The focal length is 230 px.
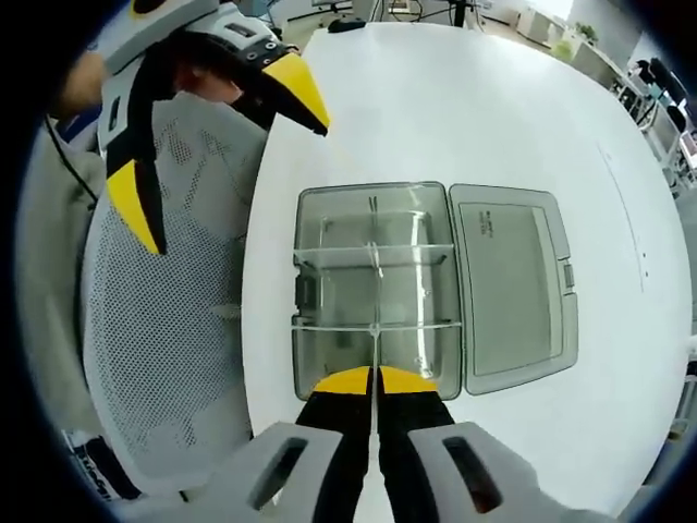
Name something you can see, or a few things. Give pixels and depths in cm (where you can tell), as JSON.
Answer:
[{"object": "round white table", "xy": [457, 120], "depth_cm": 23.8}, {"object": "thin clear plastic divider", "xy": [375, 347]}, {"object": "clear grey plastic compartment box", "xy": [327, 292]}]

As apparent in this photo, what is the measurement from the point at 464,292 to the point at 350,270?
0.099 meters

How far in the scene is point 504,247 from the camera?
0.171 m

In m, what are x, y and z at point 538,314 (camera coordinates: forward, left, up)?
(0.157, -0.150, -0.043)

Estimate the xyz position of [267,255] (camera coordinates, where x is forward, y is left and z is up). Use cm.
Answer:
(21.6, 10.0, 1.0)

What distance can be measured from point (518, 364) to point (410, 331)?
0.324 ft

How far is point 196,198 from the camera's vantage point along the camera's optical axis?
0.666 feet

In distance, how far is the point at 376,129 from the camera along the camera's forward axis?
24.2 centimetres

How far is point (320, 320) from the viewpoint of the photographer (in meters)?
0.195

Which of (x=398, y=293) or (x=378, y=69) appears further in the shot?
(x=378, y=69)

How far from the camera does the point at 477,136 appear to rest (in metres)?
0.229

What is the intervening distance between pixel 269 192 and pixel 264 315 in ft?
0.442

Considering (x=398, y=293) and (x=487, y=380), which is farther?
(x=398, y=293)

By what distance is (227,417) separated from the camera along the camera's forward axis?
17.1cm

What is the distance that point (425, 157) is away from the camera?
226mm

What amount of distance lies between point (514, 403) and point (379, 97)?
40.1 centimetres

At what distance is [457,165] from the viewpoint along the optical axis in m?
0.221
